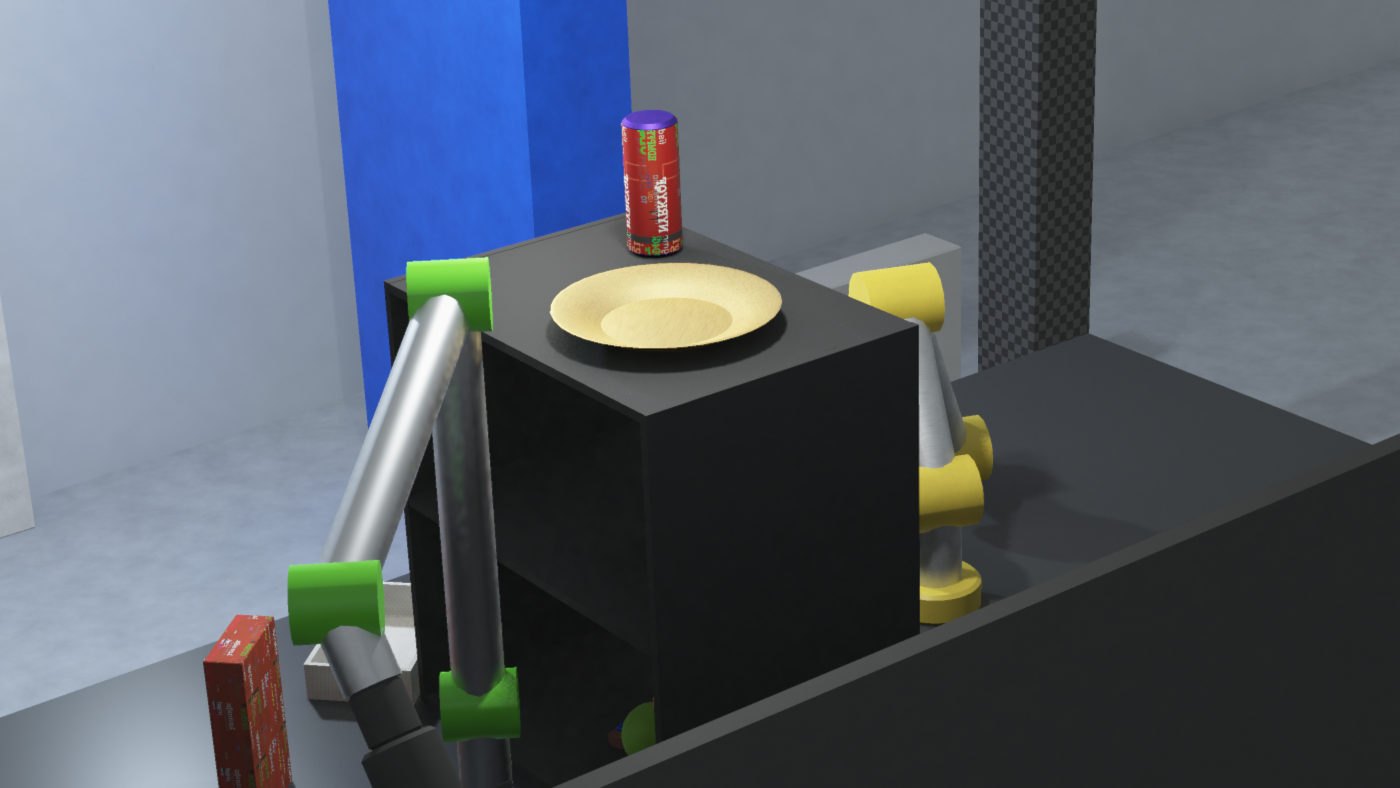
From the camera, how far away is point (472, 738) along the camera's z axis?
2.36m

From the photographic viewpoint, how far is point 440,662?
8.830 ft

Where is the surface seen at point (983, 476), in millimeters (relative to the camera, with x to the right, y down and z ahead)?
(318, 93, 2994)

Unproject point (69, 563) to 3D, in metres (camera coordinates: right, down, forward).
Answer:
(-1.073, 0.288, 4.534)

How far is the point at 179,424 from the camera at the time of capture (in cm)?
493.1

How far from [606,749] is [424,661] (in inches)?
8.75

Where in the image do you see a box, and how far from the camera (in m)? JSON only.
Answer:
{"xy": [248, 706], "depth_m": 2.438}

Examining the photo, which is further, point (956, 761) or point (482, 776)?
point (482, 776)

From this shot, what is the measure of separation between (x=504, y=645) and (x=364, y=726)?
0.72 m

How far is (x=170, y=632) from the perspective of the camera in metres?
4.29

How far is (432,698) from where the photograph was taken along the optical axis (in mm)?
2687

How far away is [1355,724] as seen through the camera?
2.23 m

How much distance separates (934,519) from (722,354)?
52.3 centimetres

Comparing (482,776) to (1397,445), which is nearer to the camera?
(1397,445)

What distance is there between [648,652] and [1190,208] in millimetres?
3882

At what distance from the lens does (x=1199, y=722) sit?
2096 mm

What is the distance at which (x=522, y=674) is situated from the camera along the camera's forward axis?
107.31 inches

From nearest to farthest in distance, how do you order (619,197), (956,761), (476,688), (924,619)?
(956,761) < (476,688) < (924,619) < (619,197)
